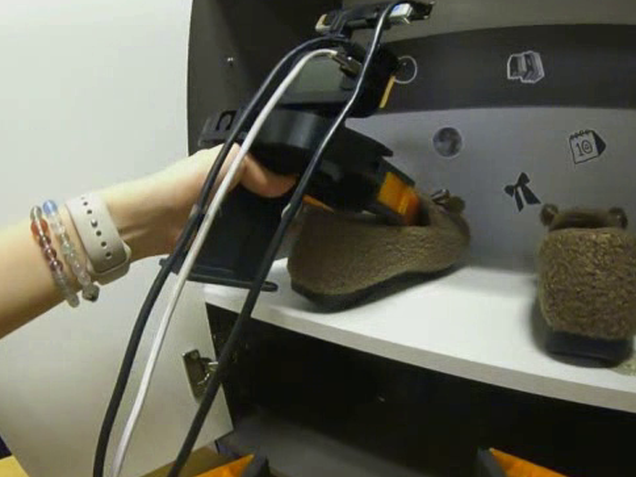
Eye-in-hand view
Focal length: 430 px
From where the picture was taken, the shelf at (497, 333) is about 26.1 cm away.
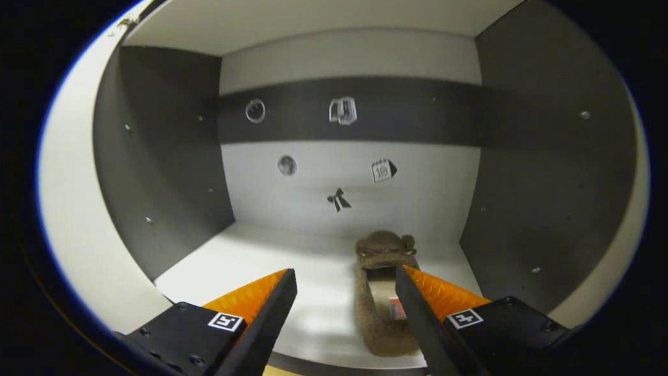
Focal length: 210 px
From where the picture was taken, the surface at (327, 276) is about 27.9 cm away.
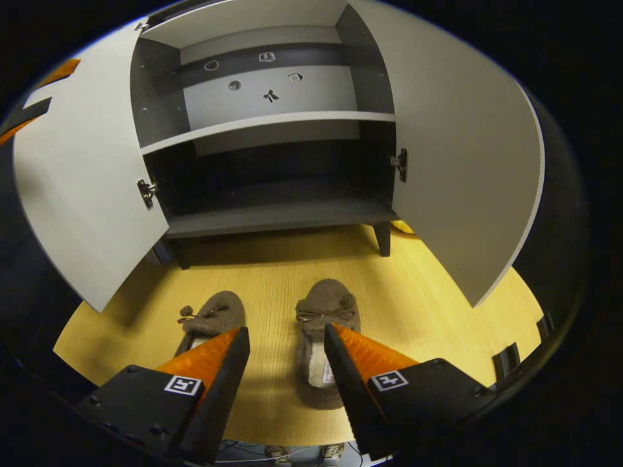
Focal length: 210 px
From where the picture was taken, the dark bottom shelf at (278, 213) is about 38.4 cm away.
